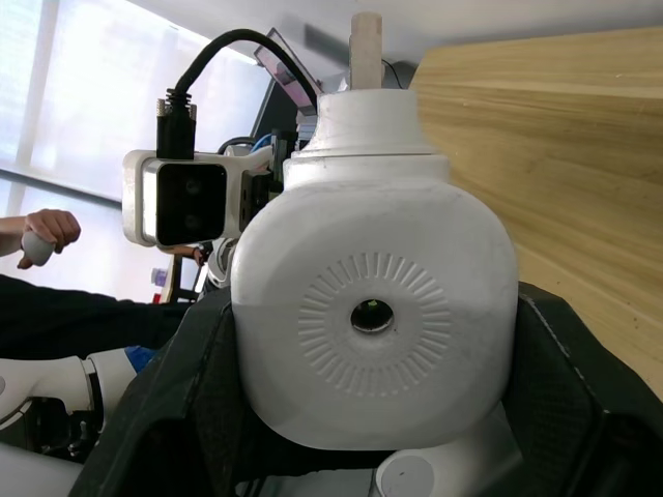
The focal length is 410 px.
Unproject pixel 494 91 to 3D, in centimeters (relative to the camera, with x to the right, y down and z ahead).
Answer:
(18.2, -17.9, 45.2)

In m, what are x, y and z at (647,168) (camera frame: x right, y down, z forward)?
(0.224, -0.059, 0.285)

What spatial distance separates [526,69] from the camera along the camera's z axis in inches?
16.40

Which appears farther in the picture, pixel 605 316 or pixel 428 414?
pixel 605 316

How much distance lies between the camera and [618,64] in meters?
0.33

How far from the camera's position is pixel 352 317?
0.268 ft

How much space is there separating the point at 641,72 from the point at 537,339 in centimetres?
34.5

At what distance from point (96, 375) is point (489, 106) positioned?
1.553 ft

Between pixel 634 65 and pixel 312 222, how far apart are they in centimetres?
36.8

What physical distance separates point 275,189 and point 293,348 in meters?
0.14

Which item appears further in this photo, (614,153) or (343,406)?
(614,153)

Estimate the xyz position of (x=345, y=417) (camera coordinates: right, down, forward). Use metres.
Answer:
(0.003, 0.034, 0.082)

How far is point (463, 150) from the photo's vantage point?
47.3cm

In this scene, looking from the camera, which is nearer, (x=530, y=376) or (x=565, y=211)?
(x=530, y=376)

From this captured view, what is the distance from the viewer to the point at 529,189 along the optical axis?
372 mm

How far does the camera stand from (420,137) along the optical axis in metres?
0.08

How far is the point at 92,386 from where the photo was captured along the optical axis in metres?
0.32

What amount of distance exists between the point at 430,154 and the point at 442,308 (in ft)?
0.10

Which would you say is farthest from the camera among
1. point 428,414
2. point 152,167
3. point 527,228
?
point 527,228

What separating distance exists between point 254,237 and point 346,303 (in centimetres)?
2.1

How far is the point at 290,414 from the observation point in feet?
0.27

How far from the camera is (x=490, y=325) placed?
0.252 feet

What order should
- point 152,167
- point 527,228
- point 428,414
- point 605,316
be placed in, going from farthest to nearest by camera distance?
point 527,228, point 605,316, point 152,167, point 428,414
